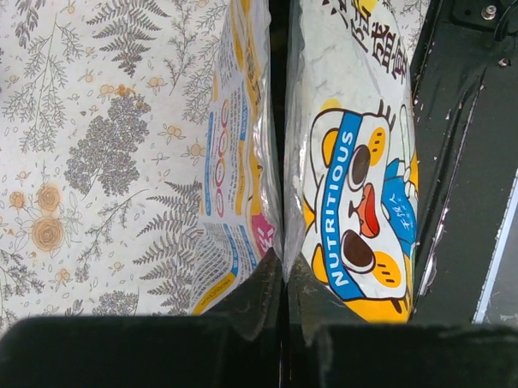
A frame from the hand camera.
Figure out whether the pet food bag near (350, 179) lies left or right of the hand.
The lateral correction needed for the pet food bag near (350, 179) is to the right.
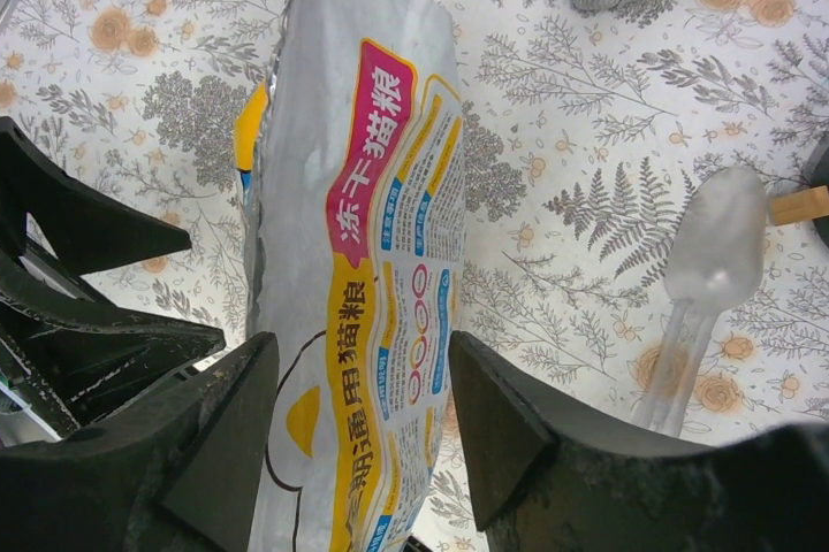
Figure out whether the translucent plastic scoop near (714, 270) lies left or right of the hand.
The lateral correction needed for the translucent plastic scoop near (714, 270) is to the right.
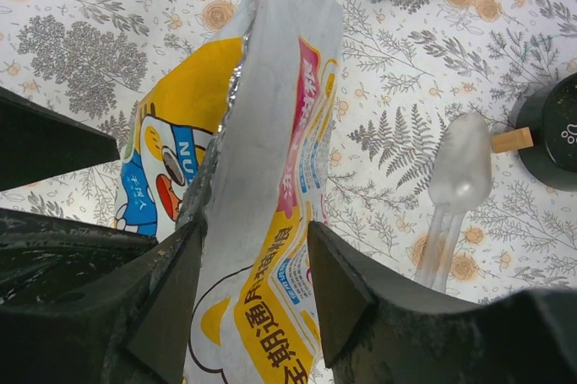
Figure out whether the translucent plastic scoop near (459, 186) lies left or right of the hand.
The lateral correction needed for the translucent plastic scoop near (459, 186) is to the right.
